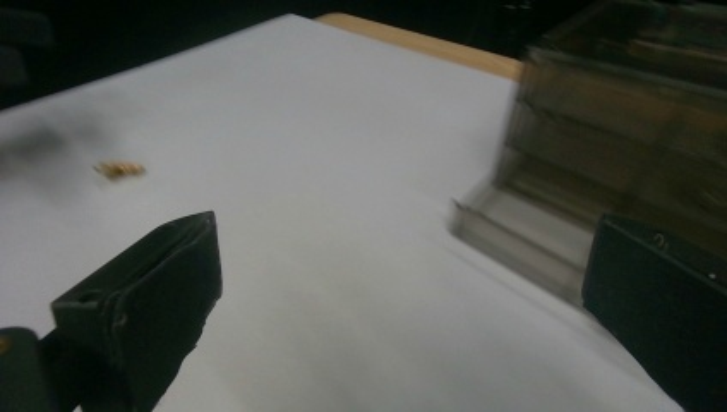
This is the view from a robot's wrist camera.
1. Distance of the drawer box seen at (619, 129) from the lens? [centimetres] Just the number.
20.3
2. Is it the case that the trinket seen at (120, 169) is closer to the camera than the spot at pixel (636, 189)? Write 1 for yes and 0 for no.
0
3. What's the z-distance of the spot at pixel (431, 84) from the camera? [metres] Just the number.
0.408
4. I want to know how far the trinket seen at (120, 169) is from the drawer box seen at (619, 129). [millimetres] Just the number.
370
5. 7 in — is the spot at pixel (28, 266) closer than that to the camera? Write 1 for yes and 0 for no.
0
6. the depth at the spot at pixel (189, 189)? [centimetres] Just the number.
30.1
